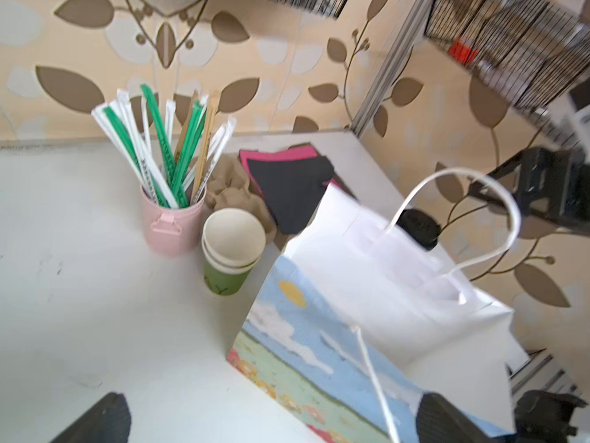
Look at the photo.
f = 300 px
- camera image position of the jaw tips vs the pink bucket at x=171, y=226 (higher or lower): lower
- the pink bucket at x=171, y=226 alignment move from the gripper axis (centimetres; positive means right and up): (-15.2, -9.2)
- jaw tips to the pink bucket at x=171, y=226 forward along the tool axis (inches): 13.7
